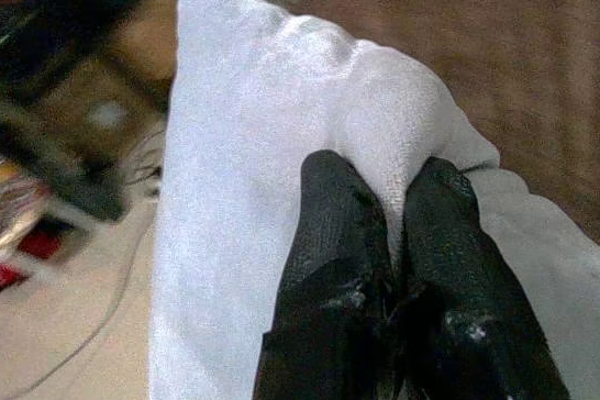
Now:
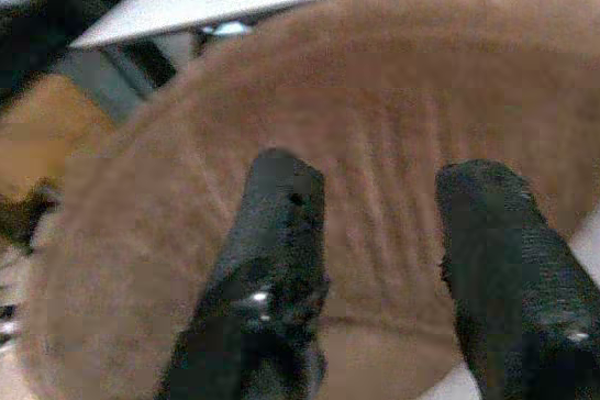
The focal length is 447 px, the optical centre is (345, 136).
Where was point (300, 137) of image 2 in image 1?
[510, 8]
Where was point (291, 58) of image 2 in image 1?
out of view
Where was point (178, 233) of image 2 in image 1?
hidden
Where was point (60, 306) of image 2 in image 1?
hidden
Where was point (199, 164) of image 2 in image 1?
[387, 34]
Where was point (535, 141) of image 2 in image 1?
out of view
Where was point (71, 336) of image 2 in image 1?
hidden
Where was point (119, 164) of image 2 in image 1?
hidden
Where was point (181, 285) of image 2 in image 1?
hidden
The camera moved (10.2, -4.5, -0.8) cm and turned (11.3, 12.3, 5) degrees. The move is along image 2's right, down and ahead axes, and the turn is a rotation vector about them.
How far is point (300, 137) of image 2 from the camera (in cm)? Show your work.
Match in image 1: (510, 8)
Lens distortion: small
Corrected for the turn = (510, 8) rotated by (-11.3, -12.3, -5) degrees = (397, 95)
Parallax in x = 397 − 300 = 97 px
Pixels from centre = 397 − 345 = 52 px
Depth = (focal length × move right − pixels from centre × move ahead) / parallax = (447 × 10.2 − 52 × (-0.8)) / 97 = (4559.4 − (-41.6)) / 97 = 4601 / 97 = 47.4 cm
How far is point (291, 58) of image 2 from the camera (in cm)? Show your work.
Match in image 1: out of view, so can't triangulate
Estimated depth ≈ 47.9 cm
